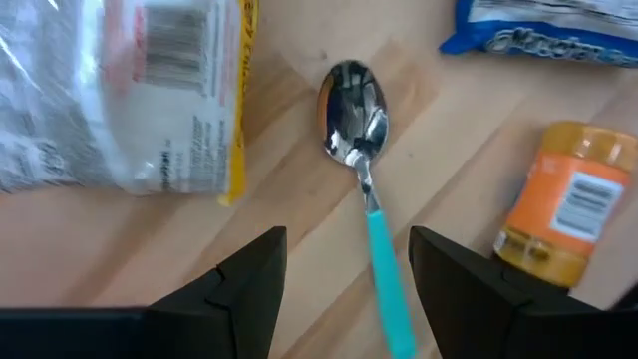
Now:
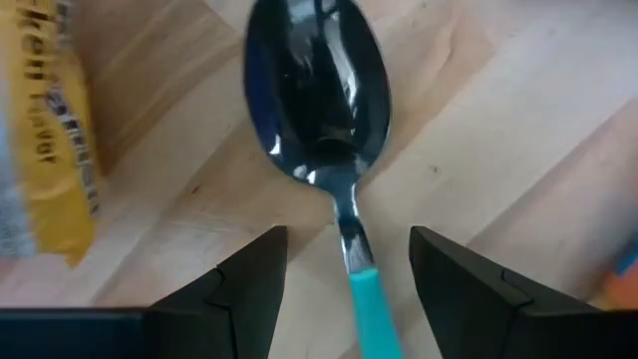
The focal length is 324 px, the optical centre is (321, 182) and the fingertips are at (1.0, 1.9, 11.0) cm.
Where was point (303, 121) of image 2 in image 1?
[347, 127]
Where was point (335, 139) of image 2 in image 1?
[360, 137]
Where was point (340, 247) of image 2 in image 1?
[361, 199]
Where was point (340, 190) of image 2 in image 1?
[362, 166]
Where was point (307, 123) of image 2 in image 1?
[349, 128]
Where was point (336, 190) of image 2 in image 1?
[359, 166]
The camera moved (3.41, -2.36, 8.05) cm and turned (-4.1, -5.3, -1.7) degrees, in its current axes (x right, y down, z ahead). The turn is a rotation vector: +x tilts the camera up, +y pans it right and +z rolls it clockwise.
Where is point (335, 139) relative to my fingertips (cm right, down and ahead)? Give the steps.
Match in image 1: (360, 137)
Lens distortion: small
Without the rotation = (360, 137) rotated by (4.1, 5.3, 1.7) degrees = (393, 114)
Shift in x = 393 - 335 = 58 px
Pixels from centre = 393 - 321 = 72 px
Depth = (focal length * move right - pixels from centre * move ahead) / shift = (324 * 3.41 - 72 * 8.05) / 58 = (1104.84 - 579.6) / 58 = 525.24 / 58 = 9.1 cm
Right of the camera = (x - centre x) * depth / focal length = (335 - 321) * 9.1 / 324 = 0.4 cm
Down from the camera = (y - centre y) * depth / focal length = (139 - 182) * 9.1 / 324 = -1.2 cm
Offset = (right, down, depth) - fingertips = (0.4, -1.2, 9.1) - (1.0, 1.9, 11.0) = (-0.6, -3.1, -1.9) cm
Between the fingers? no
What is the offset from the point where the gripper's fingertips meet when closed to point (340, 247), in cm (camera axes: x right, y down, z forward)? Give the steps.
Match in image 1: (361, 199)
Lens distortion: small
Without the rotation = (361, 199) rotated by (4.1, 5.3, 1.7) degrees = (392, 178)
Shift in y = 178 - 247 = -69 px
Pixels from centre = 178 - 182 = -4 px
Depth = (focal length * move down - pixels from centre * move ahead) / shift = (324 * (-2.36) - (-4) * 8.05) / (-69) = (-764.64 - (-32.2)) / (-69) = -732.44 / (-69) = 10.6 cm
Right of the camera = (x - centre x) * depth / focal length = (340 - 321) * 10.6 / 324 = 0.6 cm
Down from the camera = (y - centre y) * depth / focal length = (247 - 182) * 10.6 / 324 = 2.1 cm
Offset = (right, down, depth) - fingertips = (0.6, 2.1, 10.6) - (1.0, 1.9, 11.0) = (-0.4, 0.2, -0.4) cm
Between the fingers? yes
